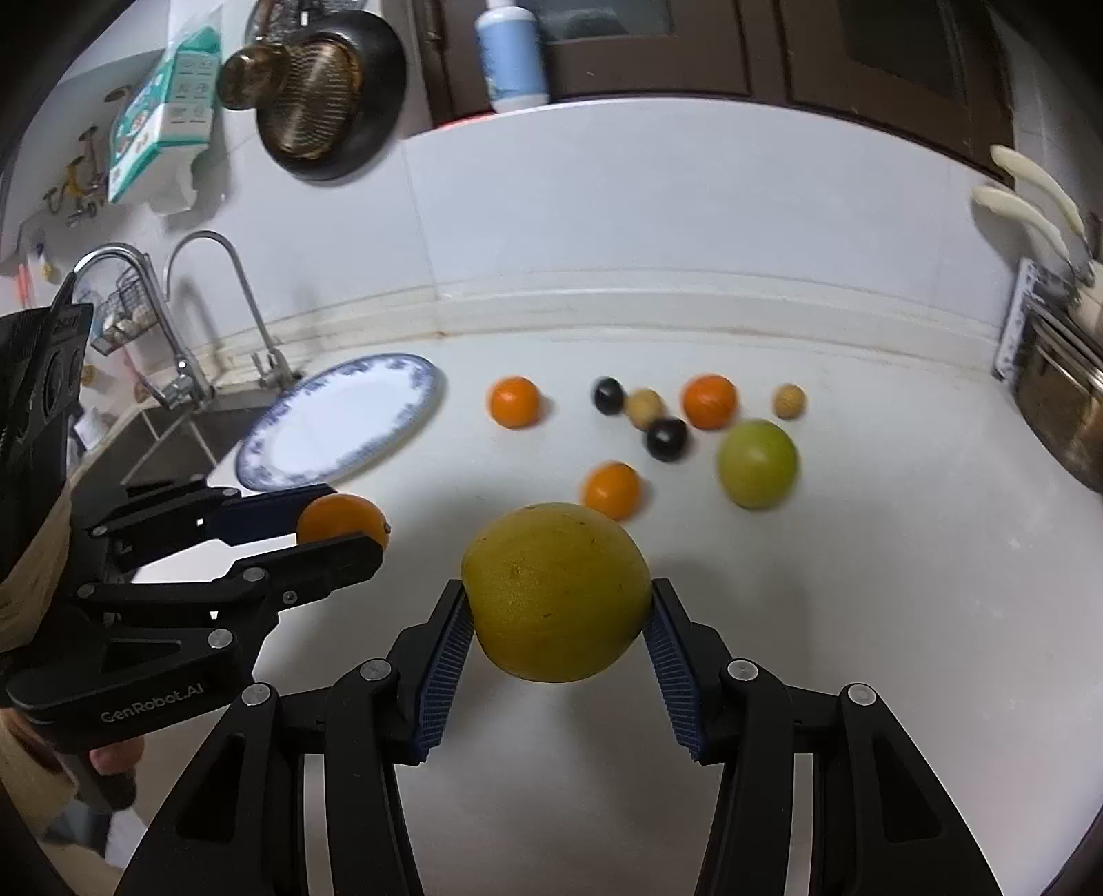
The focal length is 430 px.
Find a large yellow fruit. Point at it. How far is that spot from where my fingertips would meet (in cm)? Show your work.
Where the fingertips would meet: at (560, 591), depth: about 12.9 cm
Large yellow fruit: at (555, 591), depth: about 9.0 cm
Ahead = object depth - fingertip depth = 9.0 - 12.9 = -3.9 cm
Right of the fingertips: about -0.2 cm
Down from the fingertips: about -1.1 cm
Distance = sqrt(ahead^2 + right^2 + down^2) = sqrt((-3.9)^2 + (-0.2)^2 + (-1.1)^2) = 4.1 cm
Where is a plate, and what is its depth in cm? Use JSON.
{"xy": [262, 441], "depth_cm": 35.9}
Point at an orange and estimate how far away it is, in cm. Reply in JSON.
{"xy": [342, 517], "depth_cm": 14.5}
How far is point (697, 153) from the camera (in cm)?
30.1
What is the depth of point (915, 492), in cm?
21.9
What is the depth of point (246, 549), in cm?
25.9
